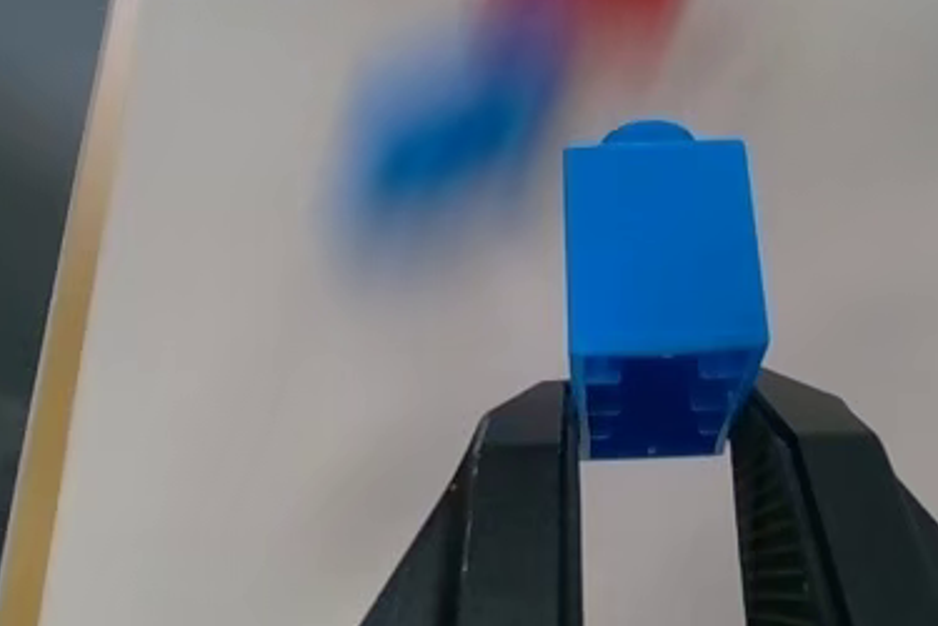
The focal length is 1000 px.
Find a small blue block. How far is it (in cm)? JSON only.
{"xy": [666, 289], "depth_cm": 8.6}
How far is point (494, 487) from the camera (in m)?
0.069
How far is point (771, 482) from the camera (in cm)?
8.3
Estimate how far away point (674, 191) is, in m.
0.091
